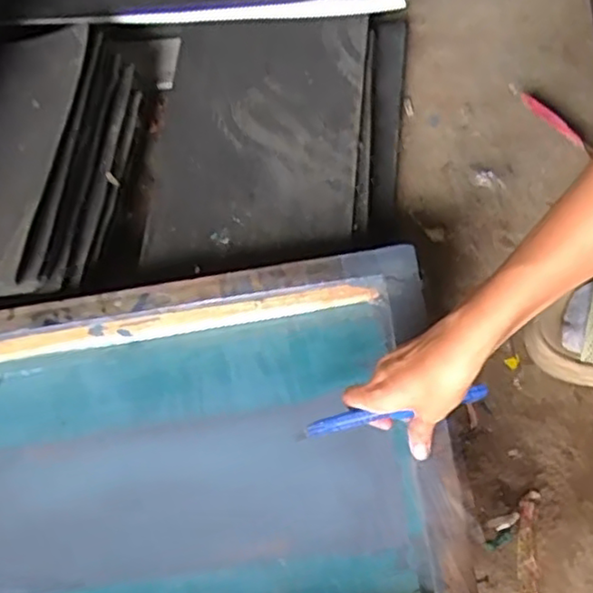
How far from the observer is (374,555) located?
18.70 inches

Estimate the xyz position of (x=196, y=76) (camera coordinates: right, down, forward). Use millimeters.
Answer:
(-106, -237, 816)

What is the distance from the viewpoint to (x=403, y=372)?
0.43 meters

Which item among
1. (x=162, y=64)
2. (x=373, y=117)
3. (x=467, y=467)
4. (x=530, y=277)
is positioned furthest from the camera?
(x=162, y=64)

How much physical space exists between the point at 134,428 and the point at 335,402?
170mm

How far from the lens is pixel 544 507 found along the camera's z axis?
0.51m

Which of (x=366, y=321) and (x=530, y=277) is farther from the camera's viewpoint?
(x=366, y=321)

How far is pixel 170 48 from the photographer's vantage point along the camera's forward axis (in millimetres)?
874

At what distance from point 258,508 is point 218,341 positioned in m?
0.16

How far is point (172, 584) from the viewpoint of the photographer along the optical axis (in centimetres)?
49.2

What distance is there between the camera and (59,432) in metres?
0.58

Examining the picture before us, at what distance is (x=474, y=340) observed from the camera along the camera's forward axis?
39.4 cm

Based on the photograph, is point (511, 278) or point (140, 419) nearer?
point (511, 278)

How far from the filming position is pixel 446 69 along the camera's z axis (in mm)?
785

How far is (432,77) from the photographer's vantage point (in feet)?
2.56

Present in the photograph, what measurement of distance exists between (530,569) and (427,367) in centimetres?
21.6

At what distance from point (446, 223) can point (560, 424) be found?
0.787 ft

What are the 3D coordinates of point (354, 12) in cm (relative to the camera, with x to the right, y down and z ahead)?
(6.3, -27.9, 72.6)

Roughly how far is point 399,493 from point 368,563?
0.06 meters

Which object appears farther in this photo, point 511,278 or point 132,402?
point 132,402

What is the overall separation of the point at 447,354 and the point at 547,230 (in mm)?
94

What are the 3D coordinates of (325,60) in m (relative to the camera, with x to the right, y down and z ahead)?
(0.035, -0.238, 0.745)

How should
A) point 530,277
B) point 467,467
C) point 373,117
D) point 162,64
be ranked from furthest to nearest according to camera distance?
point 162,64 → point 373,117 → point 467,467 → point 530,277
